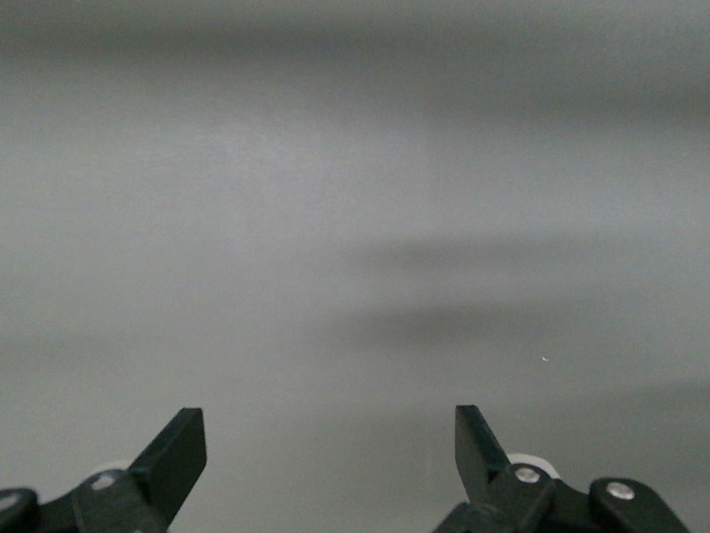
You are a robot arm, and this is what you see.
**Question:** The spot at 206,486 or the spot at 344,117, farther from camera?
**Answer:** The spot at 206,486.

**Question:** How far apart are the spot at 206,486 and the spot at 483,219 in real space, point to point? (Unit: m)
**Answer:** Approximately 0.463 m.

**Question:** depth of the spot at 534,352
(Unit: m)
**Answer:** Approximately 0.500 m.

